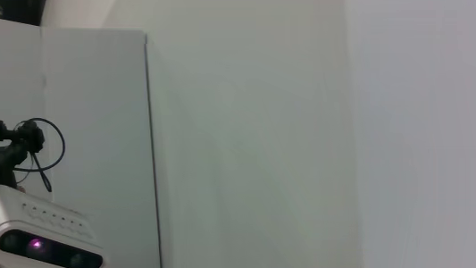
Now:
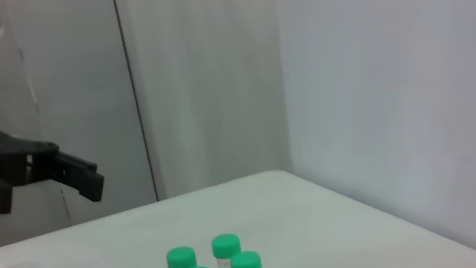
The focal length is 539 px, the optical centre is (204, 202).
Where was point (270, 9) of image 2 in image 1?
[331, 234]
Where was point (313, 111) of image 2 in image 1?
out of view
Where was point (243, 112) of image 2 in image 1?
out of view
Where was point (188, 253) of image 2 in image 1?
out of view
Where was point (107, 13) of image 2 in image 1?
[149, 230]
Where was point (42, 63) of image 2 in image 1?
out of view
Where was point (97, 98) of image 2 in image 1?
out of view
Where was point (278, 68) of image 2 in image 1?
out of view
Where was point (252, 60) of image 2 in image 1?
out of view
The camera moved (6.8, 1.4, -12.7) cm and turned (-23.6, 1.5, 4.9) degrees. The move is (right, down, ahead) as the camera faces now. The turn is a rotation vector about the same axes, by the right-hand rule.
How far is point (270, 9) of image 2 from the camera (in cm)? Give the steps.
Match in image 1: (331, 234)
Lens distortion: small
Without the rotation = (331, 234) rotated by (23.6, -1.5, -4.9) degrees = (316, -7)
Shift in x = 316 − 270 = 46 px
Pixels from centre = 316 − 204 = 112 px
Depth = (focal length × move right − pixels from centre × move ahead) / shift = (539 × 6.8 − 112 × (-12.7)) / 46 = (3665.2 − (-1422.4)) / 46 = 5087.6 / 46 = 110.6 cm
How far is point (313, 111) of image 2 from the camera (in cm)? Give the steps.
Match in image 1: out of view, so can't triangulate
Depth by eye ≈ 80.9 cm
